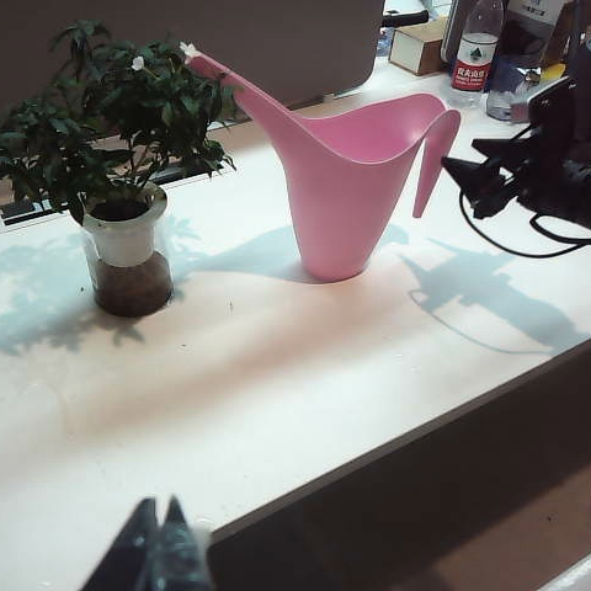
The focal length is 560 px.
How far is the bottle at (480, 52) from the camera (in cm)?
105.4
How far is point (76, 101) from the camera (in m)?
0.545
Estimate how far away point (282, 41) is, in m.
1.022
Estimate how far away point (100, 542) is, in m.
0.489
